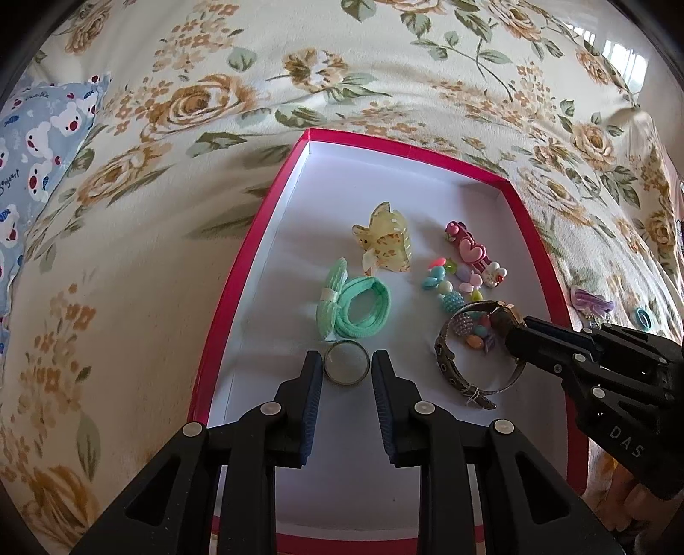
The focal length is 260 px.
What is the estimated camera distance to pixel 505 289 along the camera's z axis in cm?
17.2

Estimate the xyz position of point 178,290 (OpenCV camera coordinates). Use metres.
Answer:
(-0.109, -0.002, 0.146)

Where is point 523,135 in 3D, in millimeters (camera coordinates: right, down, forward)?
(334, -297, 348)

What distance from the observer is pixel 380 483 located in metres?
0.10

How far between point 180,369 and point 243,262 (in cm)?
7.1

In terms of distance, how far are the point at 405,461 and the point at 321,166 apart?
22.6 cm

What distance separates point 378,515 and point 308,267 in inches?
5.70

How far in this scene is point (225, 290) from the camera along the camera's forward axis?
0.11 meters

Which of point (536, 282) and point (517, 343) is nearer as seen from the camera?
point (517, 343)

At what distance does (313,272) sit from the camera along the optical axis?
157 millimetres

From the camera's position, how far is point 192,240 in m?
0.17

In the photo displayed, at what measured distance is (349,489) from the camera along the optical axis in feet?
0.32

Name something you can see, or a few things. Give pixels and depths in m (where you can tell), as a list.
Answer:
- pink hair clip (470,252): 0.173 m
- blue ring (644,318)
- bead bracelet (453,290)
- blue bear-print pillow (26,162)
- green hair tie (355,303)
- gold ring (346,364)

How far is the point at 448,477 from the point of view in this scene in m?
0.05

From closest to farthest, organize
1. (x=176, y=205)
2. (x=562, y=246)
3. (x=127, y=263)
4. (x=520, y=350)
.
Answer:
(x=520, y=350) → (x=127, y=263) → (x=176, y=205) → (x=562, y=246)

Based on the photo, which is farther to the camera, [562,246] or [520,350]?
[562,246]

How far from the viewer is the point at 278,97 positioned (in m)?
0.29

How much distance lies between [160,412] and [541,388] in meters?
0.23
